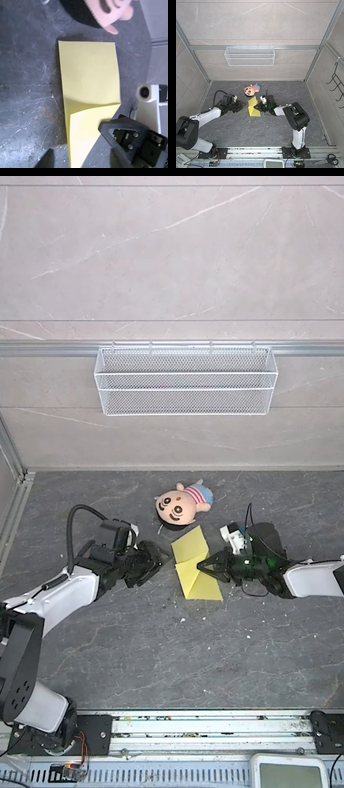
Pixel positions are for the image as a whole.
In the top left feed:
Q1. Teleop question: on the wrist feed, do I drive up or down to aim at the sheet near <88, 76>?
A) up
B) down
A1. A)

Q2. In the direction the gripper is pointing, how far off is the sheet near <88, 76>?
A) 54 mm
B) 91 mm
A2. B)

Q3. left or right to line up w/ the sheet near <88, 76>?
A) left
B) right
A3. B)

